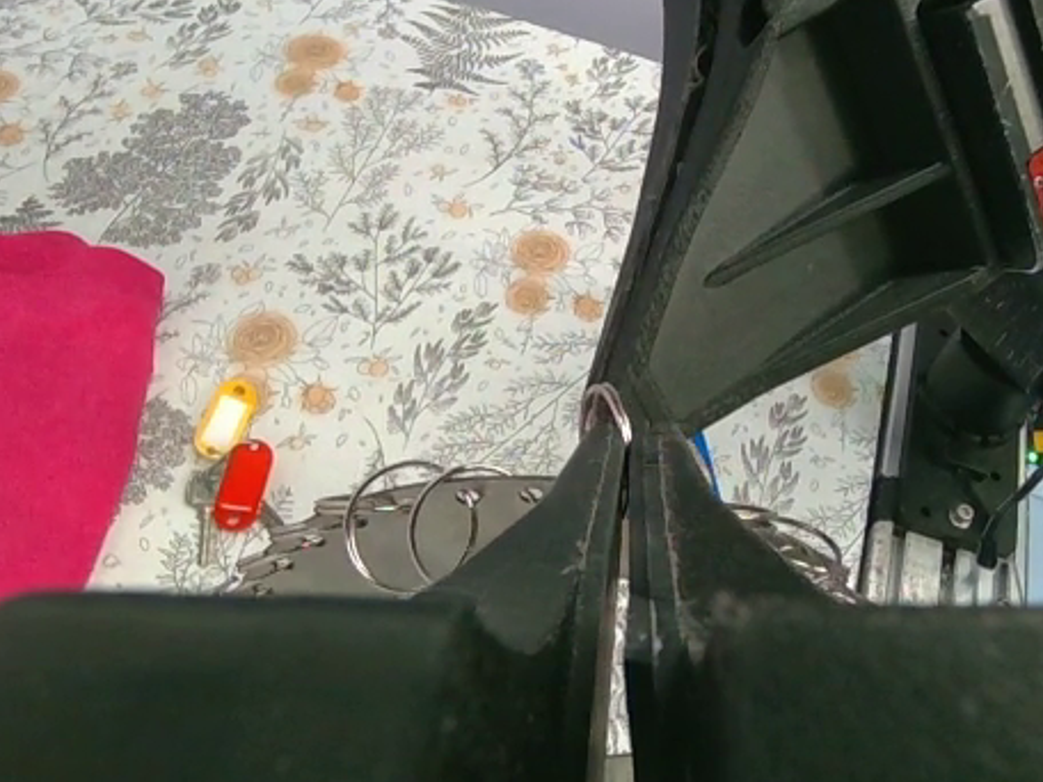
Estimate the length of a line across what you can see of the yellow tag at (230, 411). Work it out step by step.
Real span ≈ 4.8 cm
Endpoints: (207, 458), (246, 381)
Span in pixels = √((246 - 207)² + (458 - 381)²) = 86 px
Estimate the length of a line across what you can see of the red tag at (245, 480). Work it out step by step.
Real span ≈ 4.6 cm
Endpoints: (229, 529), (258, 442)
Span in pixels = √((258 - 229)² + (529 - 442)²) = 92 px
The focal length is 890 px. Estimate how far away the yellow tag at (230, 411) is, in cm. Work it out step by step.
Depth = focal length · real span / span in pixels = 890 · 4.8 / 86 = 49.7 cm
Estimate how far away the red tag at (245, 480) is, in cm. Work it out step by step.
Depth = focal length · real span / span in pixels = 890 · 4.6 / 92 = 44.5 cm
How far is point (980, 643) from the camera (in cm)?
3.2
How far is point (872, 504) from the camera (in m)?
0.522
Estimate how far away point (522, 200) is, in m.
0.624
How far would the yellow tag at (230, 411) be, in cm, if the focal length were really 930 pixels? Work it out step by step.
Depth = focal length · real span / span in pixels = 930 · 4.8 / 86 = 51.9 cm
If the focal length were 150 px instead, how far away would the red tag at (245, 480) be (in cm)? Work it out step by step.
Depth = focal length · real span / span in pixels = 150 · 4.6 / 92 = 7.5 cm
